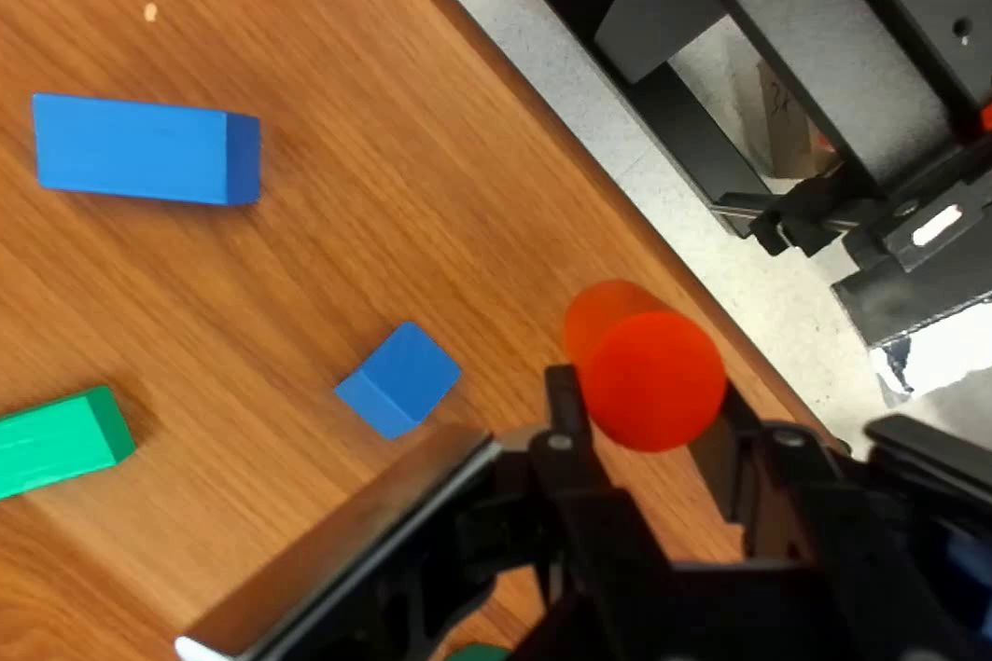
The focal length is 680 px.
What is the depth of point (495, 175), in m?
0.242
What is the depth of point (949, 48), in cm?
25.5
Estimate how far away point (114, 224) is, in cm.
24.2
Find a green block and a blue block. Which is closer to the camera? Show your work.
Green block: pixel (63, 439), depth ≈ 24.4 cm
Blue block: pixel (167, 152), depth ≈ 21.6 cm
Comparison: 21.6 < 24.4
Answer: blue block
